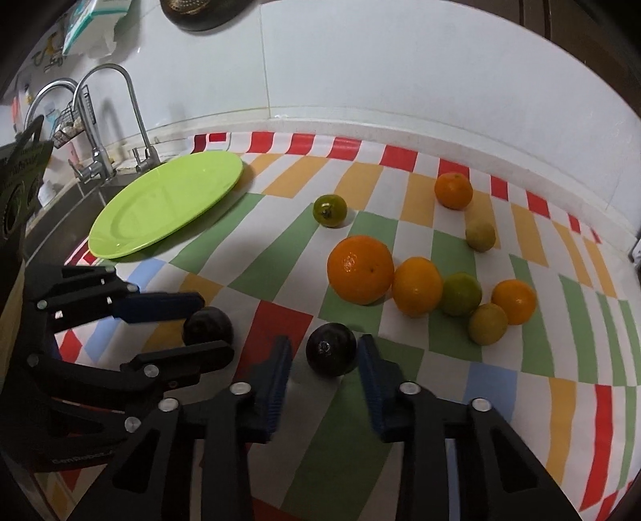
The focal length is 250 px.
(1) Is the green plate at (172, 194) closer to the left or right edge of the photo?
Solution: left
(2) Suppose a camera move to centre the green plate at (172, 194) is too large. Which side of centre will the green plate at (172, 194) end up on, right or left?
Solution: right
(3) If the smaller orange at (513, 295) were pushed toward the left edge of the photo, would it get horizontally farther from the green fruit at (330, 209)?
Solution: no
